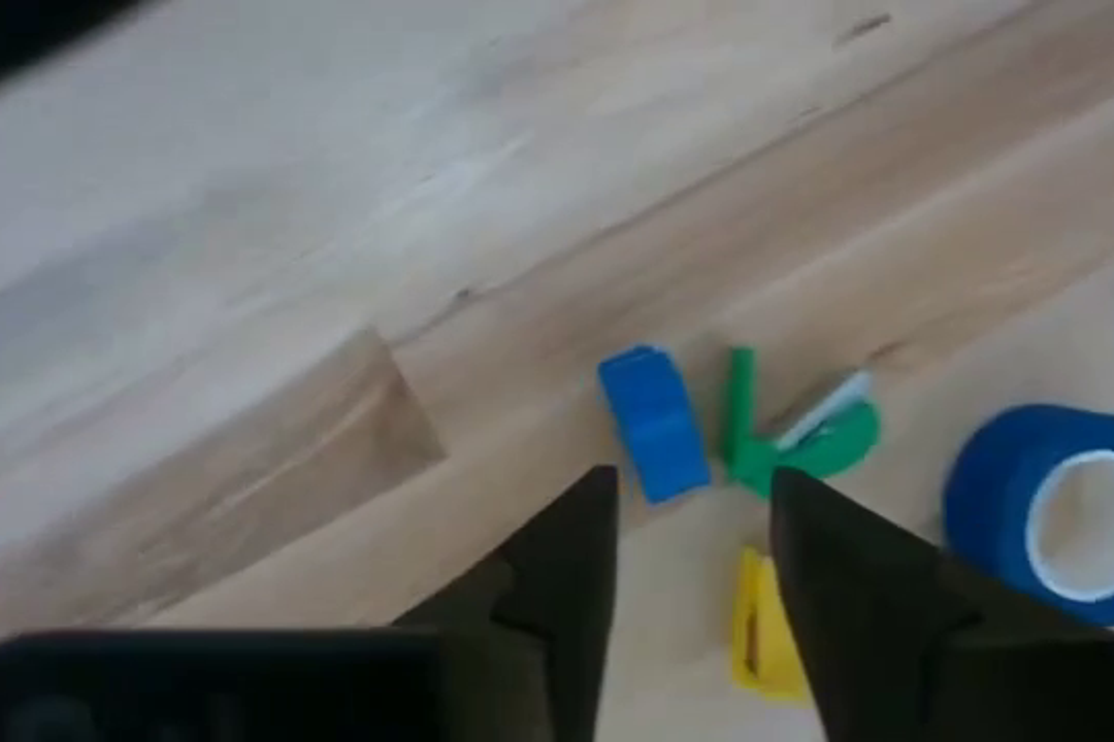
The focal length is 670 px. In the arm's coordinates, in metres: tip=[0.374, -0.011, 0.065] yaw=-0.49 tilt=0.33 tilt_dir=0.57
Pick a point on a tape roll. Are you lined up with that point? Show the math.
Tape roll: pixel (1065, 506)
Where the gripper would land: (641, 442)
Error right in the picture ≈ 0.139 m
Error up in the picture ≈ -0.028 m
Picture right, in the arm's axes = (cos(yaw), sin(yaw)) = (cos(-0.49), sin(-0.49)) = (0.882, -0.471)
Picture up, in the arm's axes = (-sin(yaw), cos(yaw)) = (0.471, 0.882)
Move = error right · picture right + error up · picture up = 0.139 · (0.882, -0.471) + (-0.028) · (0.471, 0.882) = (0.109, -0.090) m
Target = tip + move = (0.374, -0.011) + (0.109, -0.090) = (0.483, -0.101) m
Distance to move = √(0.109² + (-0.090)²) = 0.141 m
Lined up (within 0.02 m)? 0.141 ≥ 0.02, so no
